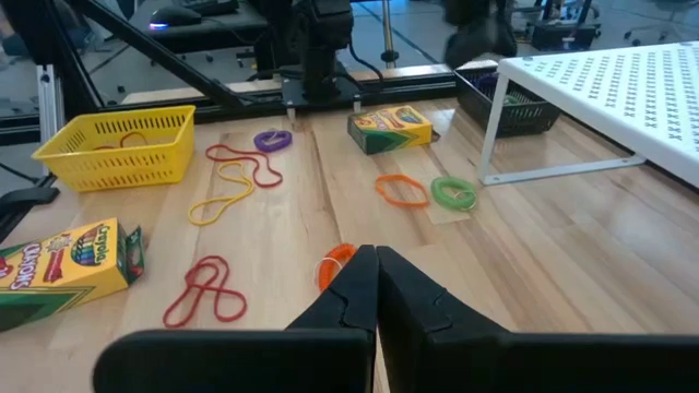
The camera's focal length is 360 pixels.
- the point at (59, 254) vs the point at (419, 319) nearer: The point at (419, 319).
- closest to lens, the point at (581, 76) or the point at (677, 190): The point at (581, 76).
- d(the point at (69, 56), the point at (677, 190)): 76.8 centimeters.
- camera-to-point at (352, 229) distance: 35.1 centimeters.
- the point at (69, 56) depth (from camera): 47.8 centimeters.
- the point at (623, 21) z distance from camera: 370.5 centimeters.
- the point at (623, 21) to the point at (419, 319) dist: 502.8 centimeters.
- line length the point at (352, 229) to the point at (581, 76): 23.6 centimeters.
